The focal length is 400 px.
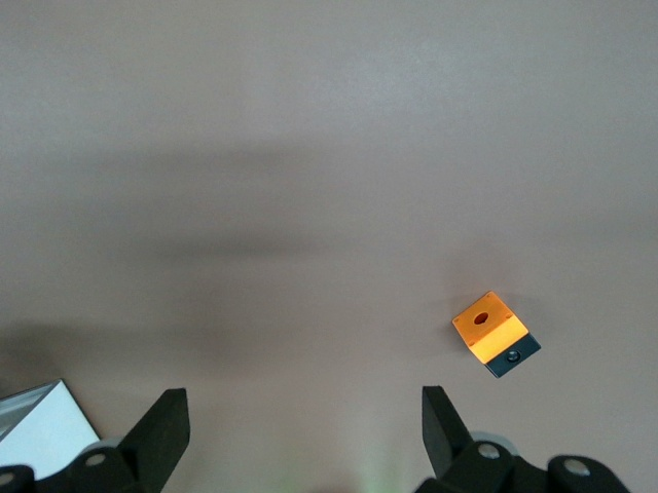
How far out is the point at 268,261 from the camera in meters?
0.542

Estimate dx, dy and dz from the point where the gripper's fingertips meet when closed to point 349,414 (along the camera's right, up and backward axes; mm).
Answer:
(39, -203, -463)

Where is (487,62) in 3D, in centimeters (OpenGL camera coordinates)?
(18.5, 22.0, -46.7)

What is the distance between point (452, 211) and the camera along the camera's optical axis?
52.4cm

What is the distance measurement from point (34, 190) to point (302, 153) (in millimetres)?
347

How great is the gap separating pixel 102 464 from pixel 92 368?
23.05 inches

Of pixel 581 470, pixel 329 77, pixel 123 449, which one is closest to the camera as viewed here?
pixel 581 470

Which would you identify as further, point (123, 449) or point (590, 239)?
point (590, 239)

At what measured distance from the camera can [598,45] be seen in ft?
1.522

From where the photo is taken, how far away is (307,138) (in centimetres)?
49.1

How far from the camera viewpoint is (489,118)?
0.488 m

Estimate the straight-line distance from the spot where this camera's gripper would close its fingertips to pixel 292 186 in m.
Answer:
0.375

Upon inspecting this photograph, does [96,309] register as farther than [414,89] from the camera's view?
Yes

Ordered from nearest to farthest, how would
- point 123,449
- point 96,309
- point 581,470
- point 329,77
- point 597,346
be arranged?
point 581,470 → point 123,449 → point 329,77 → point 96,309 → point 597,346

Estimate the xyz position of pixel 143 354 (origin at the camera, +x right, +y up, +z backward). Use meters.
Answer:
(-0.278, -0.158, -0.584)

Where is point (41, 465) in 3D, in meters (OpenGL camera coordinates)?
(-0.380, -0.286, -0.518)

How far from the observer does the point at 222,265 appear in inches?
21.33

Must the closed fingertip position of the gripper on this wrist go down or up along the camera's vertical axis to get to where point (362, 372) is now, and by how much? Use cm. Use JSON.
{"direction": "down", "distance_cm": 12.9}

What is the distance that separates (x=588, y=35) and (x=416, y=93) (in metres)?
0.208

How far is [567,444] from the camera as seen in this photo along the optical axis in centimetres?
65.6

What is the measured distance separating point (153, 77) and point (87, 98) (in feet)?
0.277

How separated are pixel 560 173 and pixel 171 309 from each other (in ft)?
1.829

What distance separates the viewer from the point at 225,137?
48.9cm

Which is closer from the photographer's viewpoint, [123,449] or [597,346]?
[123,449]

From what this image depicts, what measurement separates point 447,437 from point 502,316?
1.435ft

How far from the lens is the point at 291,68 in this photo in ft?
1.528

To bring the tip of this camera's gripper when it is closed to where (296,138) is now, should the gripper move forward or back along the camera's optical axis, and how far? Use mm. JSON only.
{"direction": "forward", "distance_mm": 327}
